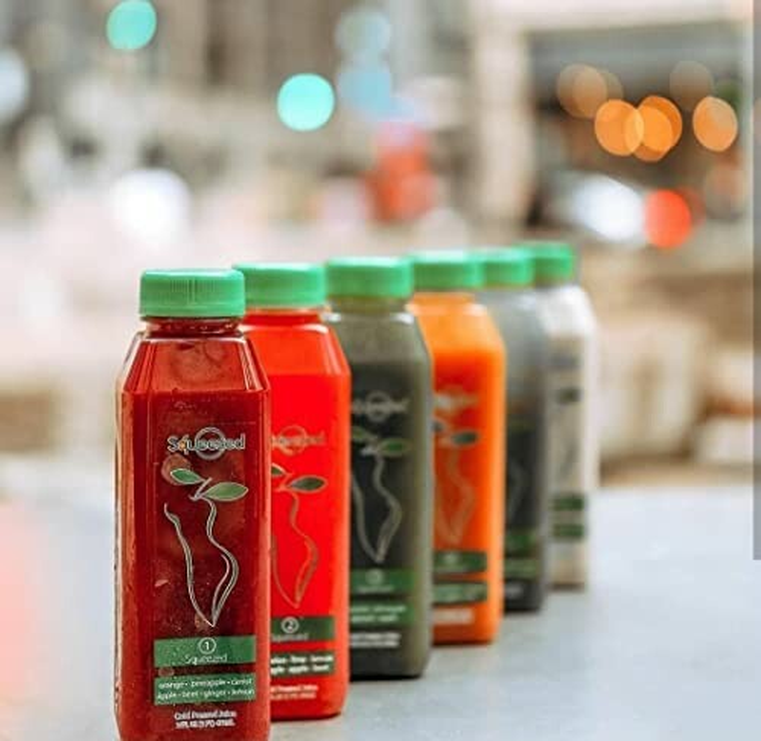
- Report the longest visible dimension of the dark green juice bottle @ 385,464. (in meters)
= 0.19
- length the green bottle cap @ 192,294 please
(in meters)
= 0.04
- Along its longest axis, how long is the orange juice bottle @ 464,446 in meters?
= 0.18
